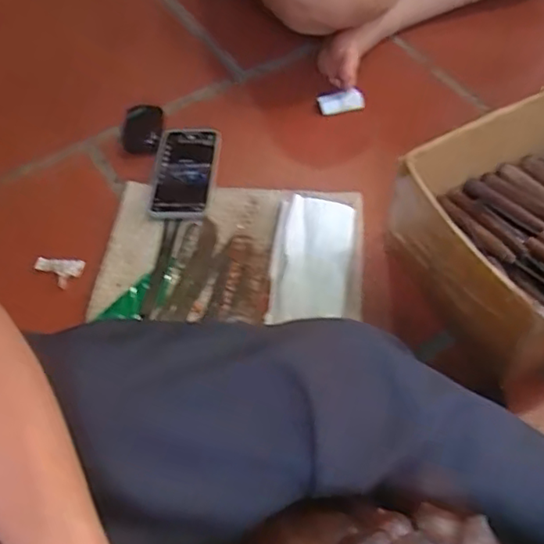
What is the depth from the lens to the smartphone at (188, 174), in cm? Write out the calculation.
Edges: (191, 128), (177, 219)
Physical size parallel to the image plane: about 12.2 cm
Size in the image = sqrt((191 - 177)^2 + (219 - 128)^2) = 92 px
Focal length: about 600 px
Distance from the camera = focal length * physical size / size in the image = 600 * 12.2 / 92 = 79.6 cm
